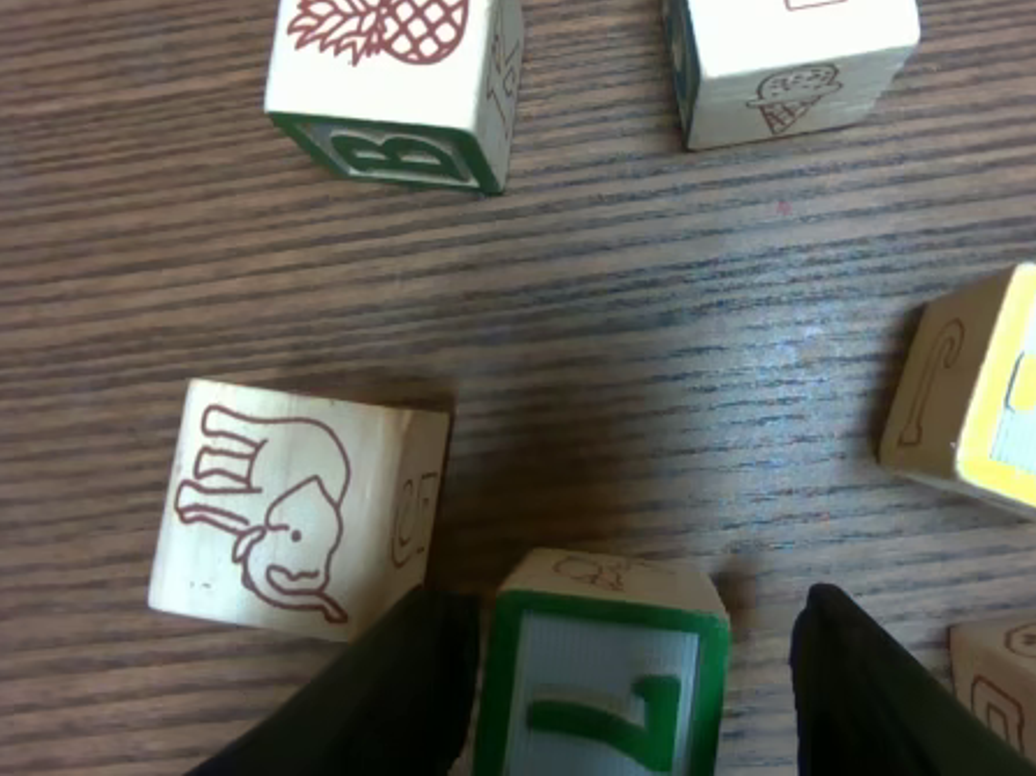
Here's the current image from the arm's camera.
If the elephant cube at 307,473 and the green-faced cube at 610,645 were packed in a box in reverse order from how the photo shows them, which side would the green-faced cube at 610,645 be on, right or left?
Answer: left
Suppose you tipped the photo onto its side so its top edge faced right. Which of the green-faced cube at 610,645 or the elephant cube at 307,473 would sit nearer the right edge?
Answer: the elephant cube
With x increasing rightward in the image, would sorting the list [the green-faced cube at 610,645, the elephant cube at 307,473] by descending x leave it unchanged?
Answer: yes
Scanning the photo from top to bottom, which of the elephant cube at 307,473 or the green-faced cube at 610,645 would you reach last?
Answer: the green-faced cube
